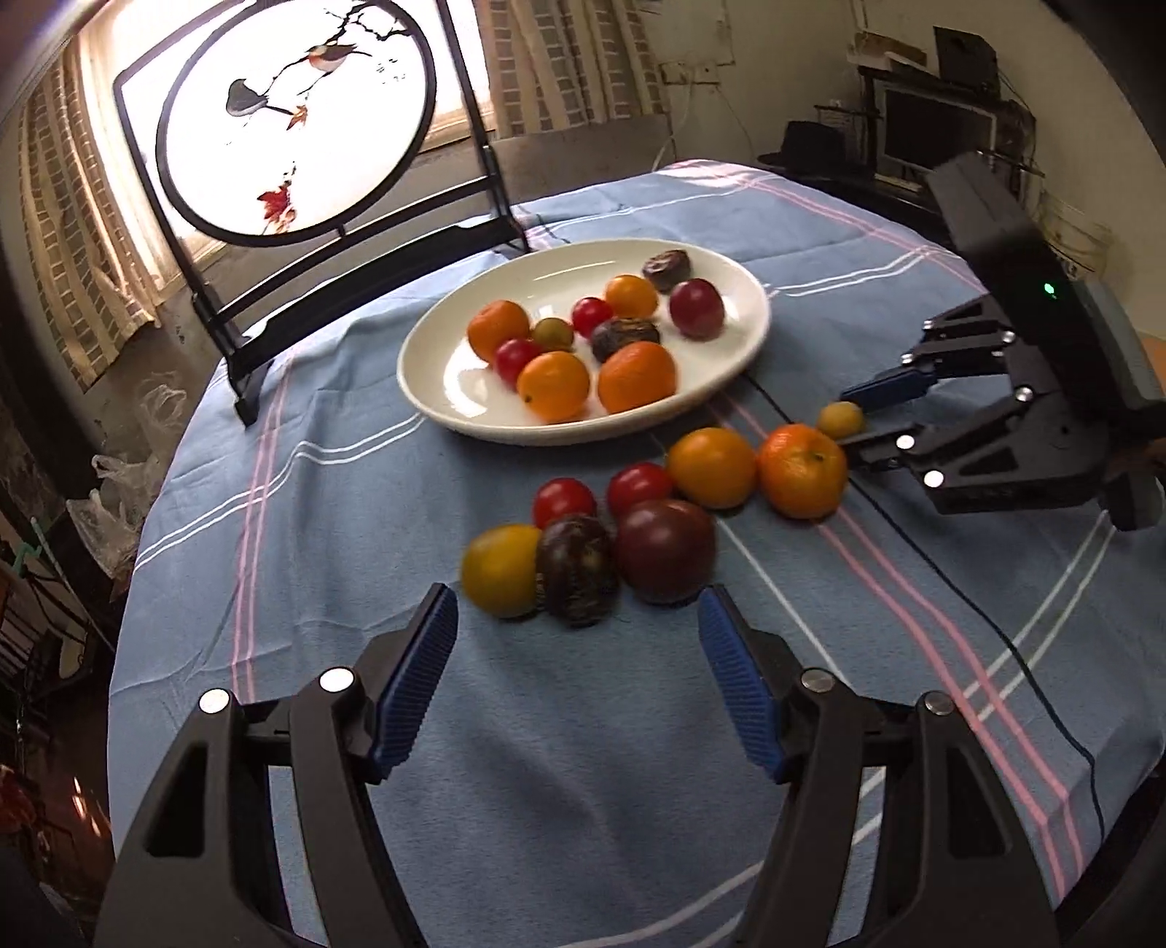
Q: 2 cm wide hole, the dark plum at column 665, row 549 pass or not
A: no
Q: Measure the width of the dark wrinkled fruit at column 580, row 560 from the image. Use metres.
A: 0.029 m
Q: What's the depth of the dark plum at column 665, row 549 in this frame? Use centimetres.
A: 15.7 cm
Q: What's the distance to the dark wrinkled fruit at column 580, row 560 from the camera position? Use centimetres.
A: 16.0 cm
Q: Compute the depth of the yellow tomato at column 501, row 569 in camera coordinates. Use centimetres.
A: 16.6 cm
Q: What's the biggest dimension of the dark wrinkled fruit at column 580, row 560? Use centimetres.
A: 4.4 cm
